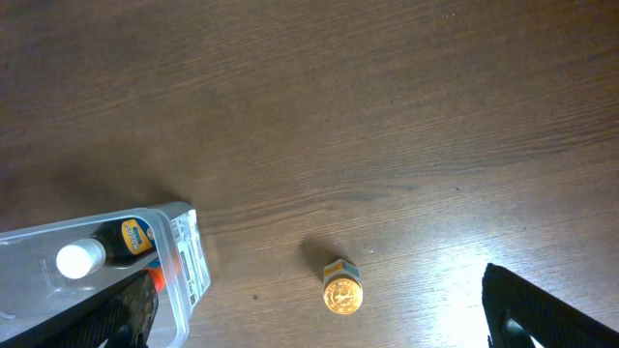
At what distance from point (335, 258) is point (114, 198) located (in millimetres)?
271

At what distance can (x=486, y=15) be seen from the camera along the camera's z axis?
33.0 cm

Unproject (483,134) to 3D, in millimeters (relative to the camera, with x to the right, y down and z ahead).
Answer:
(193, -42, 341)

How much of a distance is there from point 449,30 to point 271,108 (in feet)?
0.686

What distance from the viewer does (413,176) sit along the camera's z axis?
0.350 m

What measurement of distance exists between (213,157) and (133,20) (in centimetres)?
17.8

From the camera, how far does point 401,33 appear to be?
1.104 feet

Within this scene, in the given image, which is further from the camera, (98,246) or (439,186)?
(439,186)

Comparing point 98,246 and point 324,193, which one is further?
point 324,193

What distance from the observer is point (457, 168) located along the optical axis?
0.346m

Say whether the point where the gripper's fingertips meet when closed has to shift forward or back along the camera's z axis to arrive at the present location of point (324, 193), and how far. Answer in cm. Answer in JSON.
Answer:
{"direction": "forward", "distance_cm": 26.2}

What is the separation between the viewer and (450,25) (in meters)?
0.333

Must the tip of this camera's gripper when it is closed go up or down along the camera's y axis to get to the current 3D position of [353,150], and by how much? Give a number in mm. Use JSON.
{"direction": "up", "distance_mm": 60}

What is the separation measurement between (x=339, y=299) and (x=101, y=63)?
37.3cm

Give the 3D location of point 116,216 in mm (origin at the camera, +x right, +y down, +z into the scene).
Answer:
(-170, 39, 279)

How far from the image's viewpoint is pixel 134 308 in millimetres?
77

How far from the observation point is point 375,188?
0.353 m

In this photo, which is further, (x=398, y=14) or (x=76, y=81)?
(x=76, y=81)

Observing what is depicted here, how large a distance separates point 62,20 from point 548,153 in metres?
0.566

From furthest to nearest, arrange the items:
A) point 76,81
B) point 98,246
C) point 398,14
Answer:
point 76,81 → point 398,14 → point 98,246

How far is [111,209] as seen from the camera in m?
0.374

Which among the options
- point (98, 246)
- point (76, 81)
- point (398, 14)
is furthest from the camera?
point (76, 81)

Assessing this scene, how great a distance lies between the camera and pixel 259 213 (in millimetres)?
364

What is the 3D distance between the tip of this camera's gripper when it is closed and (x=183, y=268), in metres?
0.243

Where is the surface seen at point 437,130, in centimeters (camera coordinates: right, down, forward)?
(14.3, -4.7, 34.3)

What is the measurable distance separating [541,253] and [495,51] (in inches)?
9.05

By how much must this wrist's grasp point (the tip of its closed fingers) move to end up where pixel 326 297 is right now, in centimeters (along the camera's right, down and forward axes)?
(2.0, 9.0, 22.1)
